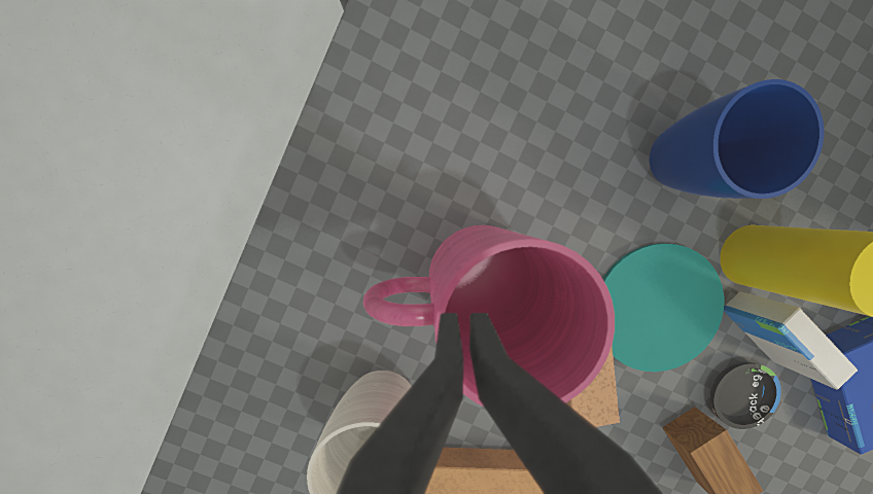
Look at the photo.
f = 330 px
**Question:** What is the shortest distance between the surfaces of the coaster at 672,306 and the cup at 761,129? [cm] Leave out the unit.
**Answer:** 3.8

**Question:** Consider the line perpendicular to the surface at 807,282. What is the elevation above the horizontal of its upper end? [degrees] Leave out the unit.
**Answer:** 0

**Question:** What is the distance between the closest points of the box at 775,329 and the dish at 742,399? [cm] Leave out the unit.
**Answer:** 0.9

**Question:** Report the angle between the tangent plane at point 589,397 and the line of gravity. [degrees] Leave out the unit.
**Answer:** 90

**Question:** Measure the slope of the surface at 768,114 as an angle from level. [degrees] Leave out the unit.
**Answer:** 85

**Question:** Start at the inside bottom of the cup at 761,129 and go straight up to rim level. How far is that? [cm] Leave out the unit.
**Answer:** 5.5

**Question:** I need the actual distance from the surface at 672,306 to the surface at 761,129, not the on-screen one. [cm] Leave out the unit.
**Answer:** 12.6

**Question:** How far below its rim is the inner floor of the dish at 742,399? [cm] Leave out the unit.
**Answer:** 0.7

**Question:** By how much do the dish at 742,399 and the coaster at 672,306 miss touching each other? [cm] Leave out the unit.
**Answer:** 2.3

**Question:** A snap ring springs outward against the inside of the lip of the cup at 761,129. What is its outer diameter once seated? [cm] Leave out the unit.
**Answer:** 5.6

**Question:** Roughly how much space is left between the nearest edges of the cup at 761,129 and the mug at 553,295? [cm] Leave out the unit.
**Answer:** 9.6

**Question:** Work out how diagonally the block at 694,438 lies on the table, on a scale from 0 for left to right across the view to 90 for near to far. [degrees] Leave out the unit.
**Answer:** 56

